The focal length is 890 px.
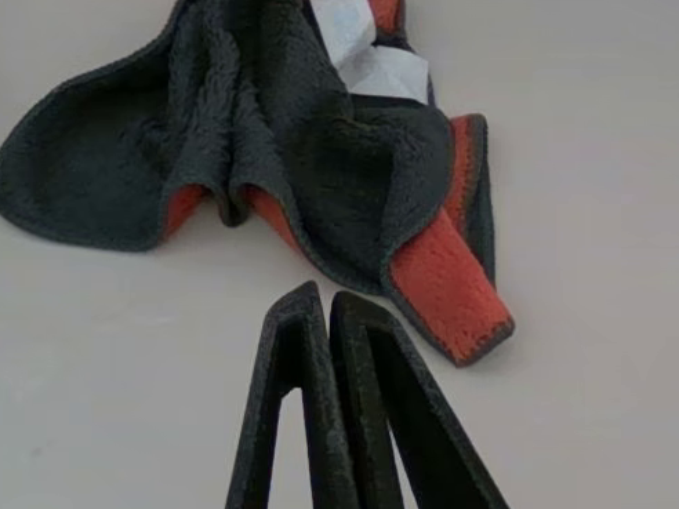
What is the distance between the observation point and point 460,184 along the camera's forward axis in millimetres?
318

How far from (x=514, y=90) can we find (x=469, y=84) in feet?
0.057

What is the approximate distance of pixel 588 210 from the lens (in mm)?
334

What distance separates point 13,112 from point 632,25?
0.843 feet

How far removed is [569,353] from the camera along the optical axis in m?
0.298

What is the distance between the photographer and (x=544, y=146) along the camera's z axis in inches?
13.80

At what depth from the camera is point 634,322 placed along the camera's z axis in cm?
30.6

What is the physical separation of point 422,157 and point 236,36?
84 millimetres

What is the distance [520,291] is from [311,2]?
0.427 feet

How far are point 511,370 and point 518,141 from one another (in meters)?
0.100

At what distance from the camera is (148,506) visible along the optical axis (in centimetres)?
26.1

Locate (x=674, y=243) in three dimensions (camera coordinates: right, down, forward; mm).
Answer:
(118, -3, 326)

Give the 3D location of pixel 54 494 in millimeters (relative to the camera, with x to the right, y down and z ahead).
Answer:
(-88, 74, 262)

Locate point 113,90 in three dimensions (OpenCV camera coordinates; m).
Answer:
(-0.085, -0.061, 0.335)

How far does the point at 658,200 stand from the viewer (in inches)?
13.28

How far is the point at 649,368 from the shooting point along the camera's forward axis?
296mm

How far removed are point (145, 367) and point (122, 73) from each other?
4.50 inches

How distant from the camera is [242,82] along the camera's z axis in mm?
326
